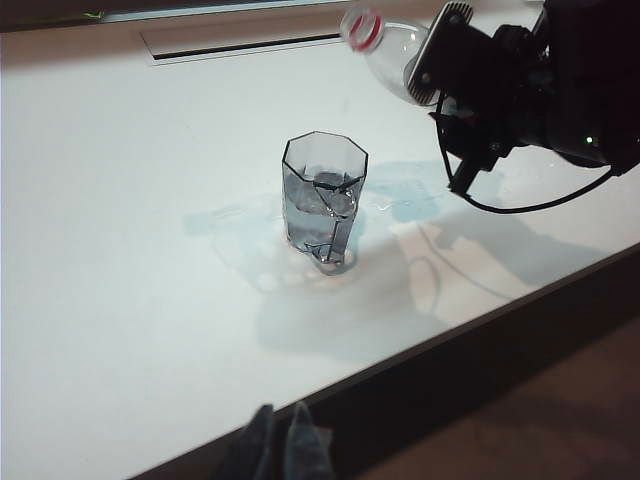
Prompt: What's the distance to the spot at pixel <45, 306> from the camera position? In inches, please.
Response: 15.6 in

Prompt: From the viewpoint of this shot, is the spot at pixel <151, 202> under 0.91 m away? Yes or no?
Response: yes

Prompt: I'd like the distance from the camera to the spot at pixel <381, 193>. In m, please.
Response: 0.549 m

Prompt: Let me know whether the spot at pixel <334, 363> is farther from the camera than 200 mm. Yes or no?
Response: yes

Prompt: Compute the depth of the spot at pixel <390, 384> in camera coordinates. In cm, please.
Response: 110.0 cm

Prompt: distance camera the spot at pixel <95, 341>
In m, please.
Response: 0.381 m

